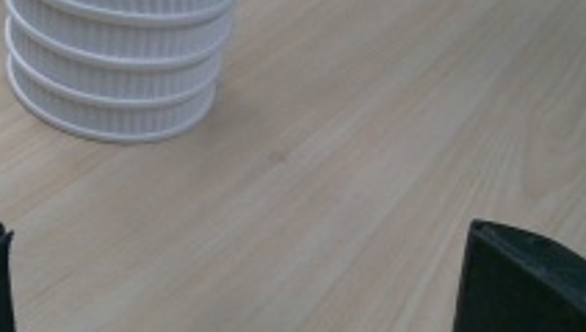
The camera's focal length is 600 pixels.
<question>What's the z-distance of point (435,81) from the camera?</question>
<answer>approx. 296 mm</answer>
<question>ok so point (537,139) and point (407,269), which one is further away from the camera in this shot</question>
<answer>point (537,139)</answer>
<question>In this picture, how far from the camera is point (302,73)?</question>
<answer>approx. 269 mm</answer>
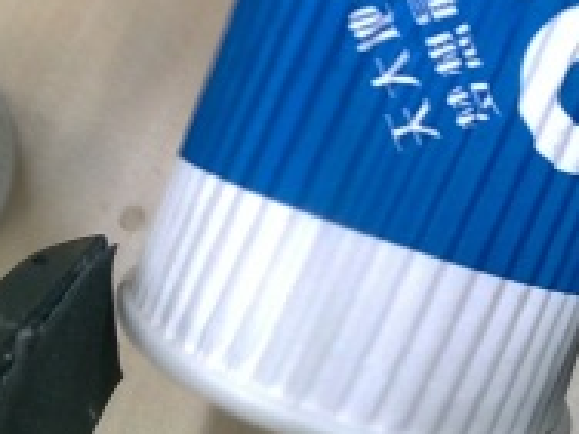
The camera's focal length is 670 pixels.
<question>What's the z-distance of point (364,229) from the camera?</question>
<answer>approx. 65 mm</answer>
<question>ok so point (143,386) and point (361,407), which one is further away from the camera in this shot</question>
<answer>point (143,386)</answer>
<question>In this picture, how far from the camera is point (272,23)?</question>
<answer>approx. 69 mm</answer>
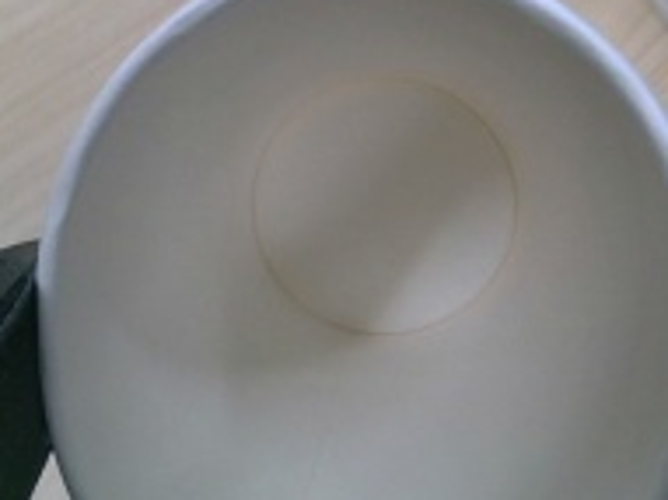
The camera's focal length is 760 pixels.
<question>What's the z-distance of point (117,26) from the camera?</question>
<answer>approx. 226 mm</answer>
<question>ok so point (257,1) and point (57,96), which one is further away from the camera in this shot</question>
<answer>point (57,96)</answer>
<question>In this picture, how far from the camera is point (631,480)?</question>
<answer>approx. 85 mm</answer>
